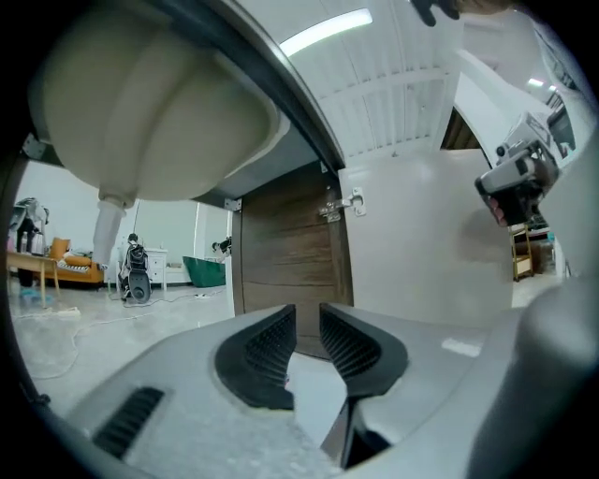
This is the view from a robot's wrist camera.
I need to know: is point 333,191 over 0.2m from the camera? yes
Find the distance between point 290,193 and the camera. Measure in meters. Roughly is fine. 0.39
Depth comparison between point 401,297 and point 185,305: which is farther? point 185,305
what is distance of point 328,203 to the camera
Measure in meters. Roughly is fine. 0.32
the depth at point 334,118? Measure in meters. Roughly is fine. 2.15
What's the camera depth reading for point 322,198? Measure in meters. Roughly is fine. 0.33
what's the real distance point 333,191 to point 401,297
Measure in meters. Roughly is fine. 0.26
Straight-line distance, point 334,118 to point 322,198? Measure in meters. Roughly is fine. 2.84
